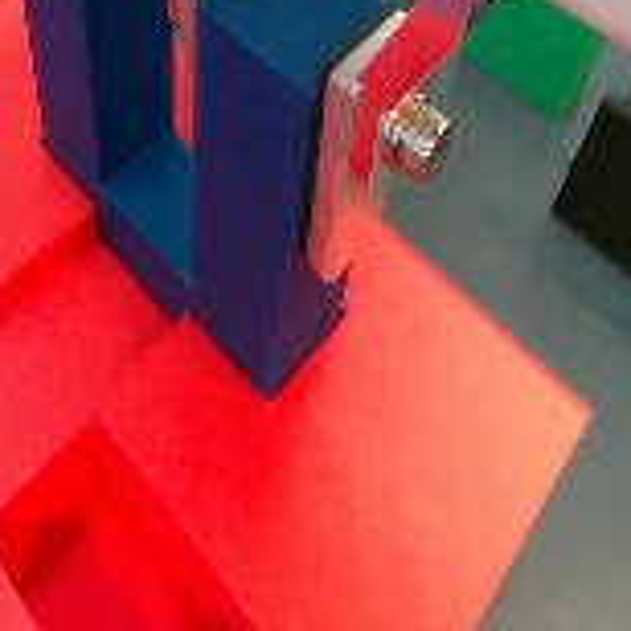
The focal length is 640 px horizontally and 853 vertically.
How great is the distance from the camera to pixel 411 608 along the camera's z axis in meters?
0.150

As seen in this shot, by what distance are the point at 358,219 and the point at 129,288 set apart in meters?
0.088

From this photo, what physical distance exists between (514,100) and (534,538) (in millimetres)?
188

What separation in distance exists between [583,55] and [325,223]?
0.243m

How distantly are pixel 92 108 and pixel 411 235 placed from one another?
0.157 metres

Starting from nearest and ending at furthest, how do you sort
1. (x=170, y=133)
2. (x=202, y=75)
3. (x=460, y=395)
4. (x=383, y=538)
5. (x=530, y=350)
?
(x=202, y=75) < (x=383, y=538) < (x=460, y=395) < (x=170, y=133) < (x=530, y=350)

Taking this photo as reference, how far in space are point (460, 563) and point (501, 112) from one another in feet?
0.747

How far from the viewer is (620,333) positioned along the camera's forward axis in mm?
278

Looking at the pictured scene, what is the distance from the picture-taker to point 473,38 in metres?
0.353

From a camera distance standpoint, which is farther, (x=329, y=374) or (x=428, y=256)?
(x=428, y=256)

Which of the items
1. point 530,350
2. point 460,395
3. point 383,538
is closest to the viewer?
point 383,538

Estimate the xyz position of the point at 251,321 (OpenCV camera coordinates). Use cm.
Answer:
(-1.6, 0.1, 15.8)

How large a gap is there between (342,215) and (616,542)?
159 mm

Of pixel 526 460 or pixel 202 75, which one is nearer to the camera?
pixel 202 75

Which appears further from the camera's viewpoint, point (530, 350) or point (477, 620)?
point (530, 350)

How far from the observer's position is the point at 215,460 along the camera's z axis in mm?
158

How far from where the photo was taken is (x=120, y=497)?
17.4 cm

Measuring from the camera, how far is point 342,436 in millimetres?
168

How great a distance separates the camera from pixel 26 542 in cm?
16.8

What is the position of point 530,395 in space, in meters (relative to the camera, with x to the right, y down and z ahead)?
(0.059, 0.016, 0.184)

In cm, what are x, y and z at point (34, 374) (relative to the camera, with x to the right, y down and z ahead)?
(-7.8, 1.2, 17.1)

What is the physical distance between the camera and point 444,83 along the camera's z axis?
1.129 feet

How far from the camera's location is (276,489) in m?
0.158
